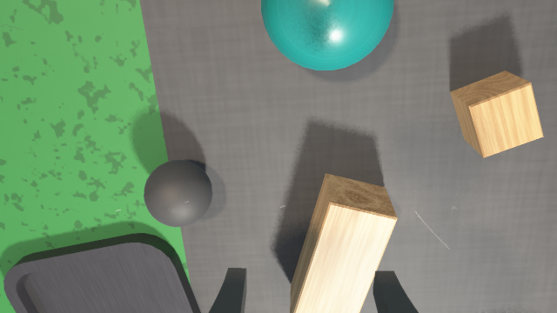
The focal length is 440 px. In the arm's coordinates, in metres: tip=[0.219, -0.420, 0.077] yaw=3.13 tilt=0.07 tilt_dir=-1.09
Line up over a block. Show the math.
Block: at (342, 247)
Where the gripper would land: (305, 150)
Error right in the image ≈ 0.019 m
Error up in the image ≈ -0.039 m
Image right, in the arm's axes = (cos(yaw), sin(yaw)) = (cos(3.13), sin(3.13)) = (-1.000, 0.012)
Image up, in the arm's axes = (-sin(yaw), cos(yaw)) = (-0.012, -1.000)
Move = error right × image right + error up × image up = 0.019 × (-1.000, 0.012) + (-0.039) × (-0.012, -1.000) = (-0.019, 0.039) m
Target = tip + move = (0.219, -0.420) + (-0.019, 0.039) = (0.200, -0.381) m
Distance to move = √((-0.019)² + 0.039²) = 0.043 m
Already lined up (within 0.02 m)? 0.043 ≥ 0.02, so no
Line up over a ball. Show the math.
Ball: at (177, 193)
Where the gripper would land: (305, 150)
Error right in the image ≈ -0.065 m
Error up in the image ≈ -0.012 m
Image right, in the arm's axes = (cos(yaw), sin(yaw)) = (cos(3.13), sin(3.13)) = (-1.000, 0.012)
Image up, in the arm's axes = (-sin(yaw), cos(yaw)) = (-0.012, -1.000)
Move = error right × image right + error up × image up = -0.065 × (-1.000, 0.012) + (-0.012) × (-0.012, -1.000) = (0.065, 0.011) m
Target = tip + move = (0.219, -0.420) + (0.065, 0.011) = (0.284, -0.409) m
Distance to move = √(0.065² + 0.011²) = 0.066 m
Already lined up (within 0.02 m)? 0.066 ≥ 0.02, so no
